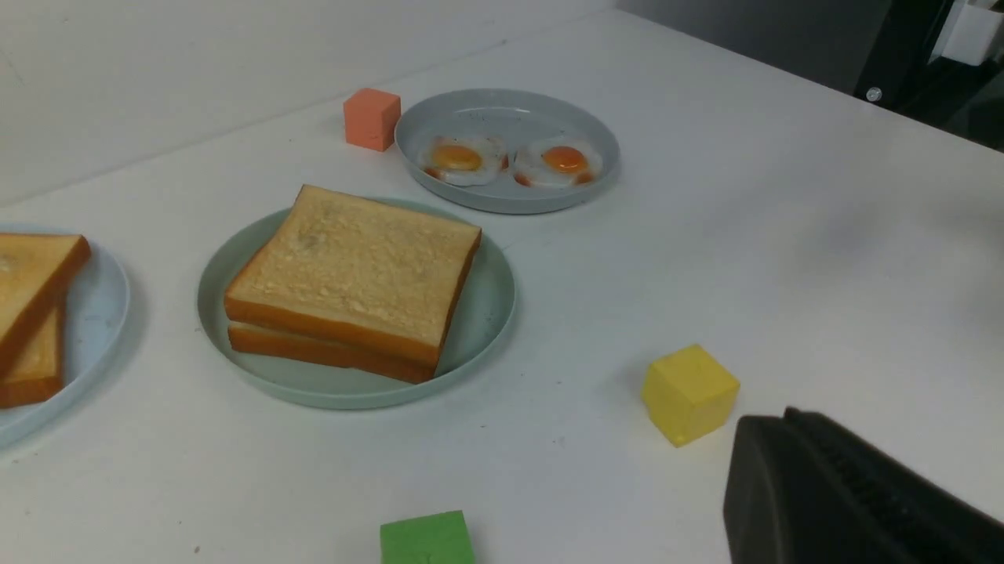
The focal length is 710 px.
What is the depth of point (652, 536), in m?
0.334
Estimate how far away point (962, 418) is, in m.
0.410
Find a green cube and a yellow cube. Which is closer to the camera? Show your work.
Green cube: pixel (427, 539), depth ≈ 28.4 cm
Yellow cube: pixel (692, 388), depth ≈ 36.4 cm
Compare the depths: 28.4 < 36.4
Closer: green cube
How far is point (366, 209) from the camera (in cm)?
44.0
